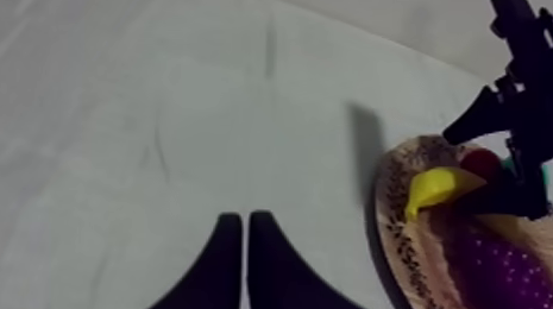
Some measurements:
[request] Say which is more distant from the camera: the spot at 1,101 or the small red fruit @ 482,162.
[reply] The small red fruit @ 482,162.
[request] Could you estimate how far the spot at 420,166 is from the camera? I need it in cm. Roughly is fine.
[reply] 45 cm.
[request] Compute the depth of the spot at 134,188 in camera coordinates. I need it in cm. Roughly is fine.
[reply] 34 cm.
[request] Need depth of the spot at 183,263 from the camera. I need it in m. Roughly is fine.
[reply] 0.32 m.
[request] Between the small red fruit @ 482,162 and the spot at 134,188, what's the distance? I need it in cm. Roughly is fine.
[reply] 33 cm.
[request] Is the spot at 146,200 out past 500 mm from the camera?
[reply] No.
